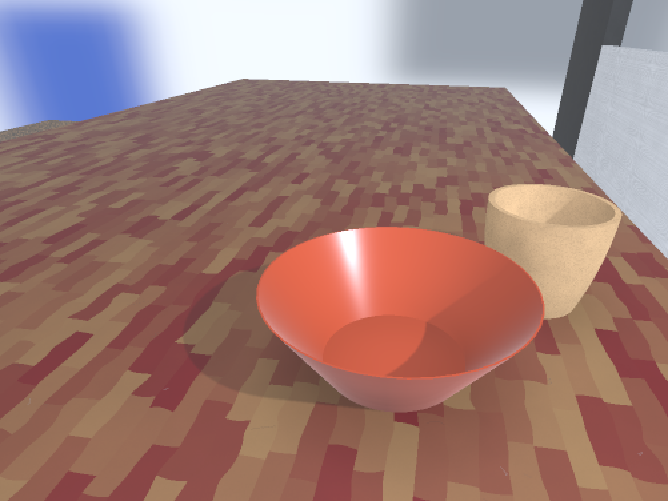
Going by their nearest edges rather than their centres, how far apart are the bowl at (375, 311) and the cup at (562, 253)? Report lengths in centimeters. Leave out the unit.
1.5
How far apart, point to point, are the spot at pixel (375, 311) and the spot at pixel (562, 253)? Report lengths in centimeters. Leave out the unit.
12.7
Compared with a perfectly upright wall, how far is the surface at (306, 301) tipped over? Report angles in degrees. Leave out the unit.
31
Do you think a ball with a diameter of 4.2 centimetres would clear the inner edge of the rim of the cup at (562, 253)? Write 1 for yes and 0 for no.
1
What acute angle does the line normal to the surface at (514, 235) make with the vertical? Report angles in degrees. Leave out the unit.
87
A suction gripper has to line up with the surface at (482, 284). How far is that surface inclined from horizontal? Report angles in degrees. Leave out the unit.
59
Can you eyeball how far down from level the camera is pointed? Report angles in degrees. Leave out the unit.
27
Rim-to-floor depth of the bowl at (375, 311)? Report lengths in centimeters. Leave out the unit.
5.3
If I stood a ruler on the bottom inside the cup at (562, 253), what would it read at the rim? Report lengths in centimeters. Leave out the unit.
7.2
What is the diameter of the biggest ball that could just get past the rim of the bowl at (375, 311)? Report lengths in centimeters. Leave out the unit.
15.3
